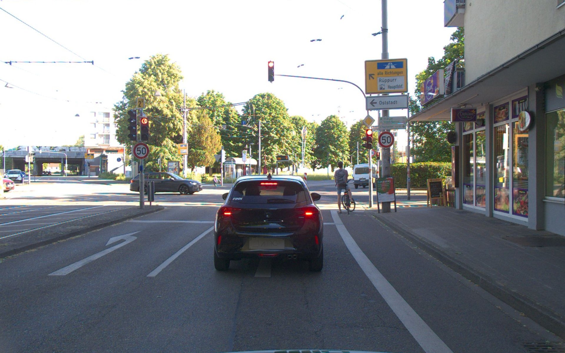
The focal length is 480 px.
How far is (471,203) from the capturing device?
15900mm

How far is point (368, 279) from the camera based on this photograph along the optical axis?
6914mm

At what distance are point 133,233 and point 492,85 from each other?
9.14m

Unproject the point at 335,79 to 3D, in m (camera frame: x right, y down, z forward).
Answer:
(2.09, -3.91, 20.71)

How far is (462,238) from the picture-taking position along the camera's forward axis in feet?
32.0

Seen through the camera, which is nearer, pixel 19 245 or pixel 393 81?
pixel 19 245

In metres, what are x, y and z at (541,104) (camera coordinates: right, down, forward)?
(5.69, -1.48, 10.64)

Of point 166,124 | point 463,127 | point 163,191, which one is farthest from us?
point 166,124

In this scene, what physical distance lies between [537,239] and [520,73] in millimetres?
3189

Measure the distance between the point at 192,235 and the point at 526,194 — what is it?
8152 millimetres

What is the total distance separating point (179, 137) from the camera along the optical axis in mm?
65194

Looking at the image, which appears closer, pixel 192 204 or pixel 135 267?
pixel 135 267

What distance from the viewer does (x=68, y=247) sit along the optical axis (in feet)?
30.7

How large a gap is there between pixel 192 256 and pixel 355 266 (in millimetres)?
2903

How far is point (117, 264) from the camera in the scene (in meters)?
7.75

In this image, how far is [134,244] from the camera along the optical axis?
980 centimetres

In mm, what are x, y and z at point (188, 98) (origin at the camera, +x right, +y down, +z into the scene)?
(-12719, -9263, 61055)

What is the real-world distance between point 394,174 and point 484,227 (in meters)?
26.1

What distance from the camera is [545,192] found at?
1064cm

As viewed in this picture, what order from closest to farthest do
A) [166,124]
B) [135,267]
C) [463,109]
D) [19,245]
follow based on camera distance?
[135,267]
[19,245]
[463,109]
[166,124]

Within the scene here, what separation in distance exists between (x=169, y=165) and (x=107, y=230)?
148 ft

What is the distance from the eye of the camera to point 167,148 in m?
60.1
